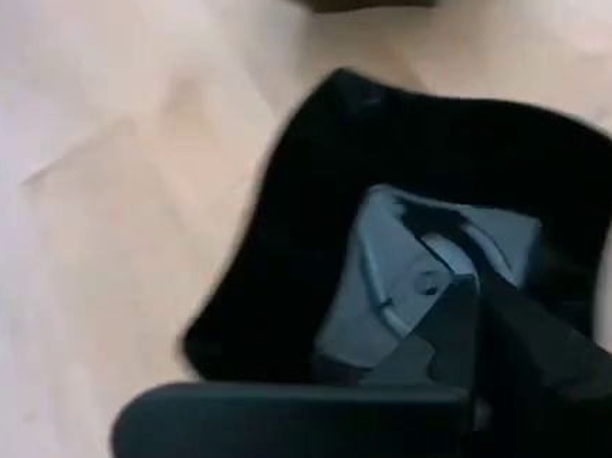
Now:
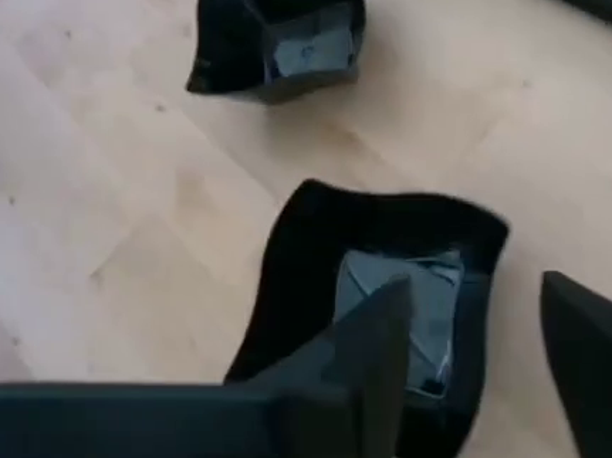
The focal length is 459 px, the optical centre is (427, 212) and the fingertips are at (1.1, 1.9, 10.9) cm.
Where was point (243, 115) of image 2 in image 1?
[276, 17]
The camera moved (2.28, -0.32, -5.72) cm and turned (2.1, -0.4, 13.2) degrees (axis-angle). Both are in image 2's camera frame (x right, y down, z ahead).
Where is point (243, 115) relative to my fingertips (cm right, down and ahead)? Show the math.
Same point in image 1: (276, 17)
Lens distortion: small
Without the rotation = (276, 17) rotated by (-2.1, 0.4, -13.2) degrees = (244, 75)
Disparity in y = 75 - 115 = -40 px
Pixels from centre = 75 - 212 = -137 px
Depth = (focal length × move down - pixels from centre × move ahead) / disparity = (459 × (-0.32) - (-137) × (-5.72)) / (-40) = (-146.88 - 783.64) / (-40) = -930.52 / (-40) = 23.3 cm
Right of the camera = (x - centre x) × depth / focal length = (243 - 427) × 23.3 / 459 = -9.3 cm
Down from the camera = (y - centre y) × depth / focal length = (115 - 212) × 23.3 / 459 = -4.9 cm
Offset = (right, down, depth) - fingertips = (-9.3, -4.9, 23.3) - (1.1, 1.9, 10.9) = (-10.4, -6.8, 12.4) cm
Would closing now pinch that exact spot? no
